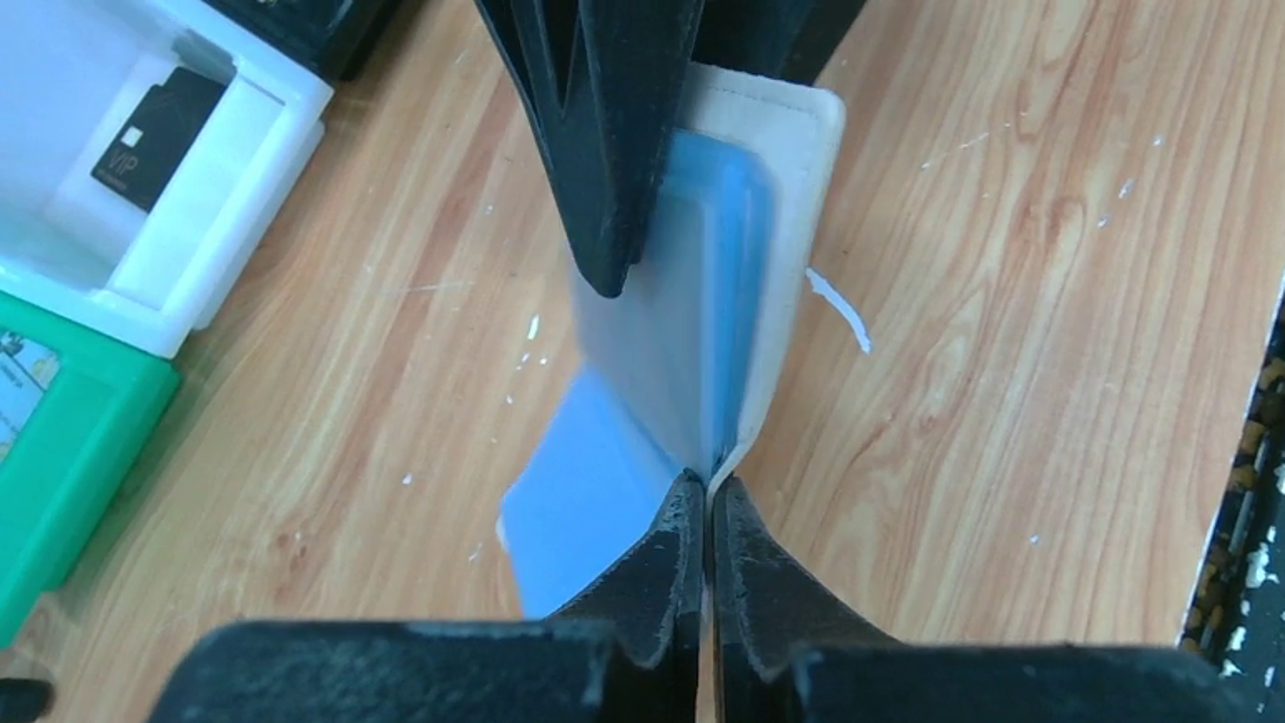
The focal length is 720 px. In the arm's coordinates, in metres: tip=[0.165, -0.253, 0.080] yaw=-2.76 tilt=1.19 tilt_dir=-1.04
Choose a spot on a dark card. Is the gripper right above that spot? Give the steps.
Dark card: at (138, 162)
Where the gripper would land: (789, 525)
Offset right in the picture: about -0.298 m
Offset up in the picture: about 0.172 m
Picture right, in the arm's axes = (cos(yaw), sin(yaw)) = (cos(-2.76), sin(-2.76)) = (-0.928, -0.372)
Picture up, in the arm's axes = (-sin(yaw), cos(yaw)) = (0.372, -0.928)
Move = offset right * picture right + offset up * picture up = -0.298 * (-0.928, -0.372) + 0.172 * (0.372, -0.928) = (0.341, -0.049) m
Goal = tip + move = (0.165, -0.253) + (0.341, -0.049) = (0.506, -0.302) m
Length of the move = sqrt(0.341^2 + (-0.049)^2) = 0.345 m
Lined up (within 0.02 m)? 0.345 >= 0.02, so no
